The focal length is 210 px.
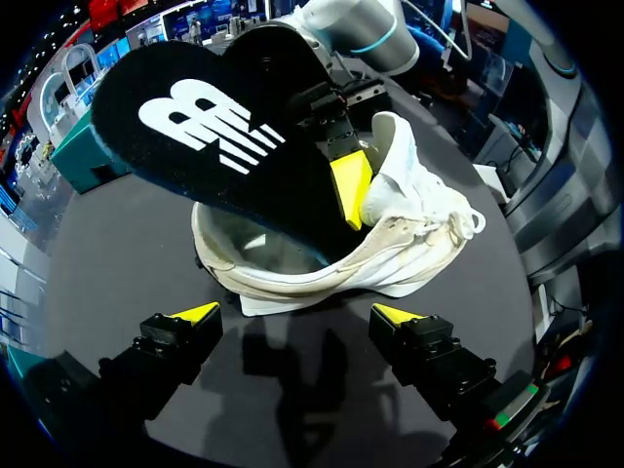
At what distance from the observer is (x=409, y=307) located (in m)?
0.189

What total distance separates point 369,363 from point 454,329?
114mm

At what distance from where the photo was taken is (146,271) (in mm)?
200

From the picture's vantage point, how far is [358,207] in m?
0.109

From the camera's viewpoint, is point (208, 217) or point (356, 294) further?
point (356, 294)

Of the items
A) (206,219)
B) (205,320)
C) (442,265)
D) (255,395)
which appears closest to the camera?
(205,320)

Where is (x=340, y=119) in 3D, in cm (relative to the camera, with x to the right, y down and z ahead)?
(2.5, -7.7, 12.4)

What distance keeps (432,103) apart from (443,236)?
10.604 ft

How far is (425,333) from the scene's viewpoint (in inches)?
2.47

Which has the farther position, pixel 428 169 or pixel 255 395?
pixel 428 169

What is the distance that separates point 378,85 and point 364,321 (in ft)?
0.683

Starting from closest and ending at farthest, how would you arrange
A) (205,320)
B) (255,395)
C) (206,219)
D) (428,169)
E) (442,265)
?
(205,320)
(206,219)
(255,395)
(442,265)
(428,169)

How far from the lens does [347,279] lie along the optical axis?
0.398ft

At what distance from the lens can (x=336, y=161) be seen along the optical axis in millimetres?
112

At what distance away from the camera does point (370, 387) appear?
15.0 centimetres

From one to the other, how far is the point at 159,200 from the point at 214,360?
23.4 cm

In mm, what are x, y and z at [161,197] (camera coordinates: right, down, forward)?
(-214, -52, 254)

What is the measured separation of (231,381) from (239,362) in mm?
24

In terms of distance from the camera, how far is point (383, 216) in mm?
104

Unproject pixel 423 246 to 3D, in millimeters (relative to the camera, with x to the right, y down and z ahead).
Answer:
(101, 12, 154)

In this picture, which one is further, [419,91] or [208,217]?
[419,91]

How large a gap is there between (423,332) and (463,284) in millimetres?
208

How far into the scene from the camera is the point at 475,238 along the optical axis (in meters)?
0.229
